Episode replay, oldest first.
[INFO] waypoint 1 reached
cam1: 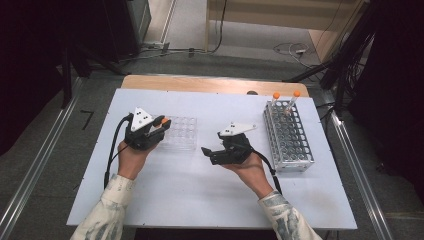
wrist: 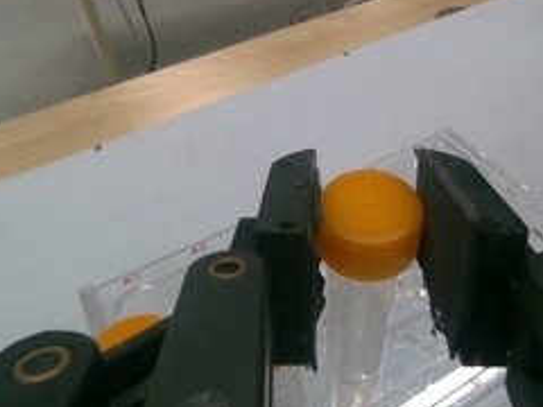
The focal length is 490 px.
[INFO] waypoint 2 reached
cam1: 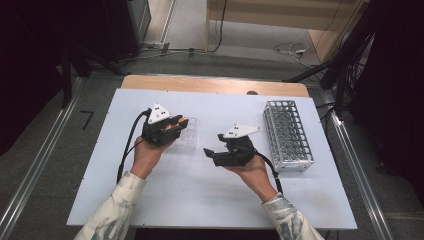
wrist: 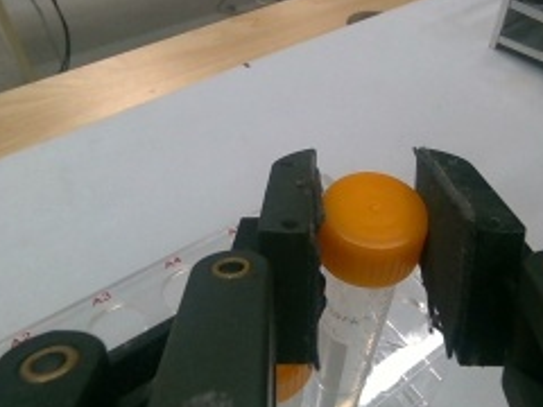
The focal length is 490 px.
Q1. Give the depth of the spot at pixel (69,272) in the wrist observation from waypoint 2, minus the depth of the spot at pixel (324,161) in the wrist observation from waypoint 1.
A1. -5.1 centimeters.

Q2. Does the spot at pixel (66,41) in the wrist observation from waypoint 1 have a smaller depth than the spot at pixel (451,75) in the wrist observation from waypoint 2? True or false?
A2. False.

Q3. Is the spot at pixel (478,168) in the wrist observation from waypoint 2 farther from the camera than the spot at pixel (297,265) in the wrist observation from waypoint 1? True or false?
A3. True.

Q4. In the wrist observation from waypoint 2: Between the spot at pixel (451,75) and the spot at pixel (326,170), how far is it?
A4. 14.0 centimeters.

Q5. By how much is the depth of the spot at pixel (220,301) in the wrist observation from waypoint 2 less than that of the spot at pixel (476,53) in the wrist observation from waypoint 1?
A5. 30.5 centimeters.

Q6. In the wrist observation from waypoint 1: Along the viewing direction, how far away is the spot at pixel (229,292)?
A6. 6.9 centimeters.

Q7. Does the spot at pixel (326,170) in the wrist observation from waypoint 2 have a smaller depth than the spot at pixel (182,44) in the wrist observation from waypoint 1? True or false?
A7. True.

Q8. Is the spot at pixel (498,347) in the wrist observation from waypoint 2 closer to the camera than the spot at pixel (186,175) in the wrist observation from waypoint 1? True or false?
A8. True.

